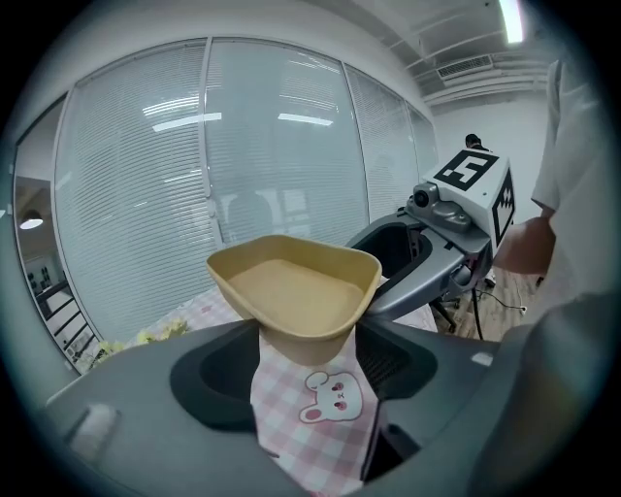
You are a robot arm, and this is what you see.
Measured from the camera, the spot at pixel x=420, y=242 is thirteen centimetres away.
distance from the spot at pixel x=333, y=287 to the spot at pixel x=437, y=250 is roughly ten centimetres
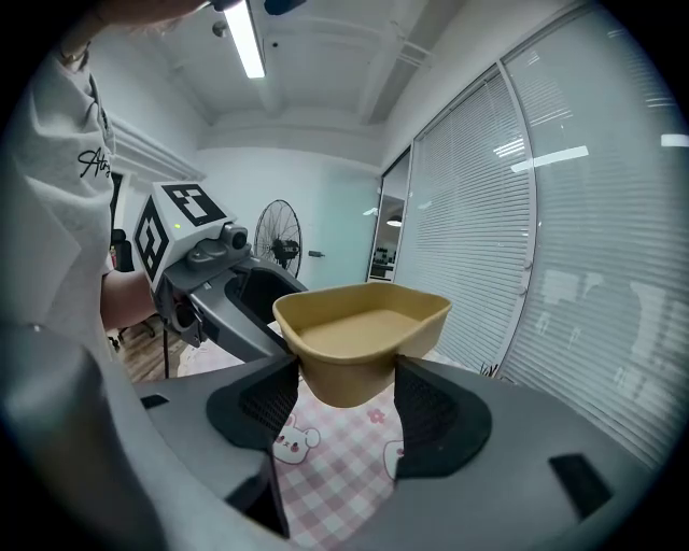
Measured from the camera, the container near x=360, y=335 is sixteen centimetres away.
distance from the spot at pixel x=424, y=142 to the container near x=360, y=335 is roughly one hundred seventy-three centimetres
